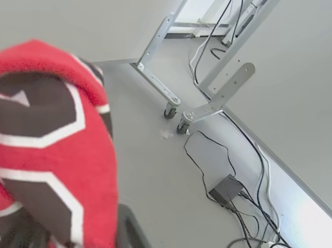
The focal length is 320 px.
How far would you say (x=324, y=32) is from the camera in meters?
0.78

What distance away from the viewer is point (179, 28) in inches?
51.59

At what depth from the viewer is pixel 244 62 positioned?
2.899 ft

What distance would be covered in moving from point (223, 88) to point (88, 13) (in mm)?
397

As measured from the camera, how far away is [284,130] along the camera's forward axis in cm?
87.5

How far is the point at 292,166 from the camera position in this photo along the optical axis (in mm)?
889

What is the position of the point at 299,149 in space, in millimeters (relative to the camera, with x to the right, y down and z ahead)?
(304, 64, 867)

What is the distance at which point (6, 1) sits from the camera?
1.765 feet

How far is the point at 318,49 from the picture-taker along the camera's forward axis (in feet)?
2.60

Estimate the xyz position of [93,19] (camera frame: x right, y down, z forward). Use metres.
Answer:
(-0.162, -0.239, 0.740)

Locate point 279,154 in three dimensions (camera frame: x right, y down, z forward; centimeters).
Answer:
(27.1, 8.0, 89.8)

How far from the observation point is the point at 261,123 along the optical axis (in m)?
0.90

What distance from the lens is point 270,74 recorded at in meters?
0.86
